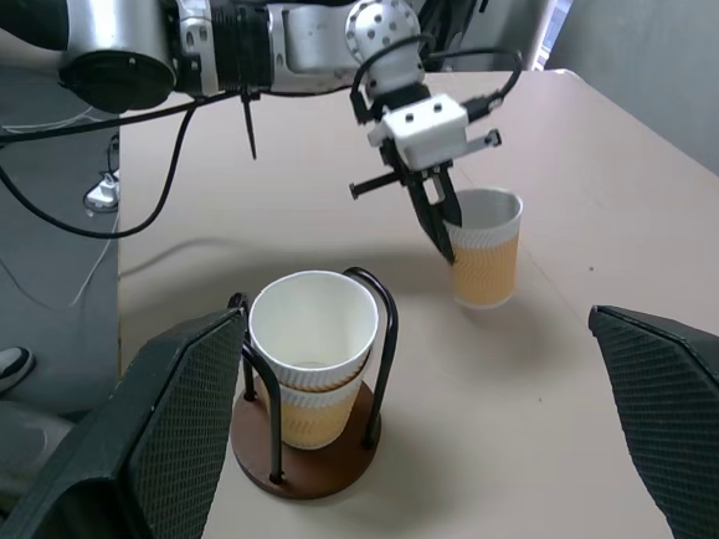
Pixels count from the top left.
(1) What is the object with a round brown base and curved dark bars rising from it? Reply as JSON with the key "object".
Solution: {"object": "cup holder"}
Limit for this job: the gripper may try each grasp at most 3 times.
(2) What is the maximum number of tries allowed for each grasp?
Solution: 3 tries
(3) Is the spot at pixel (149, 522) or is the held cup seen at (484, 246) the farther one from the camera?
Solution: The held cup seen at (484, 246)
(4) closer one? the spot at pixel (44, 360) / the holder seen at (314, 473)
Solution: The holder seen at (314, 473)
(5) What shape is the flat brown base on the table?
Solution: The brown base is round, like a disc.
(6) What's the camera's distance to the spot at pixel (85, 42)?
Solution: 302 mm
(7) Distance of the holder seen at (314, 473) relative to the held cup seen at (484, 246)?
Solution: 206 mm
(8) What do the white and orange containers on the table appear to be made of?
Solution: They appear to be made of paper.
